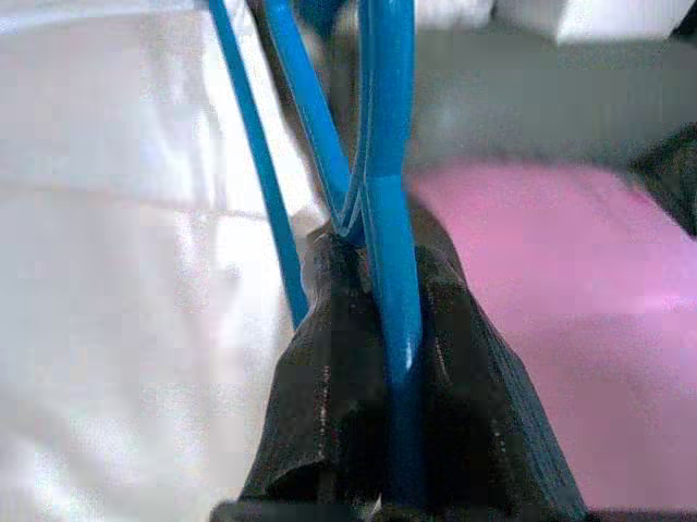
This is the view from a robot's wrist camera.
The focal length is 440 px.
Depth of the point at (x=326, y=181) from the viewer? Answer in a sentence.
Along the camera's viewing axis, the point at (x=326, y=181) is 10.5 centimetres out.

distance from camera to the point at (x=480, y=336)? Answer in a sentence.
Seen from the camera, the point at (x=480, y=336) lies at a depth of 6.2 centimetres.

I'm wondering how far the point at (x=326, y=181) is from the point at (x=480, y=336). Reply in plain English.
Straight-line distance, the point at (x=480, y=336) to the point at (x=326, y=181): 5.7 centimetres.

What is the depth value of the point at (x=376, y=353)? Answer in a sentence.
In camera coordinates, the point at (x=376, y=353) has a depth of 6.1 centimetres.

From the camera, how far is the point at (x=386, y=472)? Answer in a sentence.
The distance between the lens and the point at (x=386, y=472) is 6.1 centimetres.

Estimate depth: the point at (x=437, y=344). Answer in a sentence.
The distance from the camera to the point at (x=437, y=344) is 6.1 centimetres.

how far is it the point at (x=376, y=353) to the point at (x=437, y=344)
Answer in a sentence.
Taking depth into account, the point at (x=376, y=353) and the point at (x=437, y=344) are 0.9 centimetres apart.

